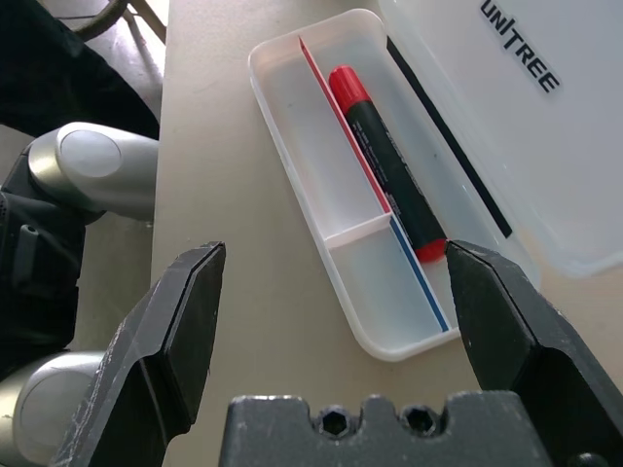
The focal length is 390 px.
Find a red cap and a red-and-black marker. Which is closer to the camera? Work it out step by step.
Red cap: pixel (347, 88), depth ≈ 21.3 cm
Red-and-black marker: pixel (410, 204), depth ≈ 18.2 cm
Comparison: 18.2 < 21.3
Closer: red-and-black marker
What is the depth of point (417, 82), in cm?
21.2
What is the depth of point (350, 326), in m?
0.180
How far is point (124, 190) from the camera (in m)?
0.393
